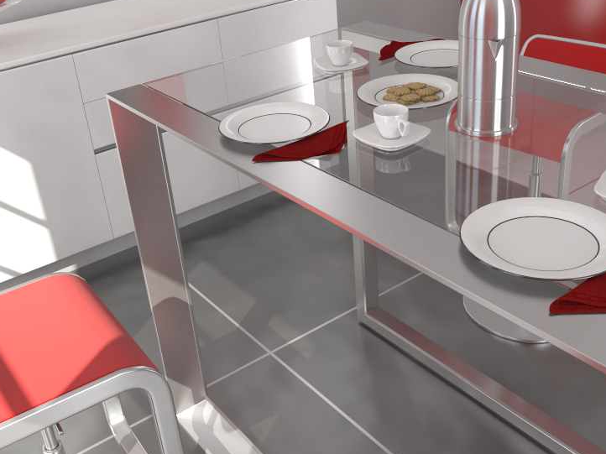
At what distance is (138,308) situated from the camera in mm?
2705

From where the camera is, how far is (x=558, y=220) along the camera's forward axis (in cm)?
104

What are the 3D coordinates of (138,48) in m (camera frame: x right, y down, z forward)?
(-0.61, -0.67, 2.75)

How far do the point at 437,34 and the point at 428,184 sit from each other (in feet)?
11.1

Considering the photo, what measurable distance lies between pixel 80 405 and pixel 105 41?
5.82ft

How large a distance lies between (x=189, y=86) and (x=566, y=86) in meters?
0.82

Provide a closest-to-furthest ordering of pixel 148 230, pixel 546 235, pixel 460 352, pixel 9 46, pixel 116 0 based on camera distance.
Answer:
pixel 546 235 → pixel 148 230 → pixel 460 352 → pixel 9 46 → pixel 116 0

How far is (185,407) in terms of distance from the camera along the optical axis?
218 cm

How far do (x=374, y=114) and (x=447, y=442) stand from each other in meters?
1.10

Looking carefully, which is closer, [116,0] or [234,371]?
[234,371]

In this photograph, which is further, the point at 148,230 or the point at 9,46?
the point at 9,46

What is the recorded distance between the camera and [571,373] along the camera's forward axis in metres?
2.24

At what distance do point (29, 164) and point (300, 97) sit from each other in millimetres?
1457

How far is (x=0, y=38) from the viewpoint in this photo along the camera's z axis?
279 cm

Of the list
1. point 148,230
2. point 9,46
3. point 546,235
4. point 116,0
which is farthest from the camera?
point 116,0

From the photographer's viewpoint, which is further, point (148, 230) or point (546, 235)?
point (148, 230)

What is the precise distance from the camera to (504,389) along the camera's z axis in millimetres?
2174

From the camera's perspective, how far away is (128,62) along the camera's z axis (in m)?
2.75

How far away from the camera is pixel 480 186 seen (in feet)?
3.79

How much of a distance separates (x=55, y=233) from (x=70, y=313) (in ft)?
4.95

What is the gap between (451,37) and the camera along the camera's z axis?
4427 millimetres

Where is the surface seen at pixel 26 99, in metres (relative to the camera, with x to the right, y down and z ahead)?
(-0.96, -0.44, 2.57)

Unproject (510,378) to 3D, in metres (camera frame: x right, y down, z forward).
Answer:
(0.62, 0.45, 2.23)
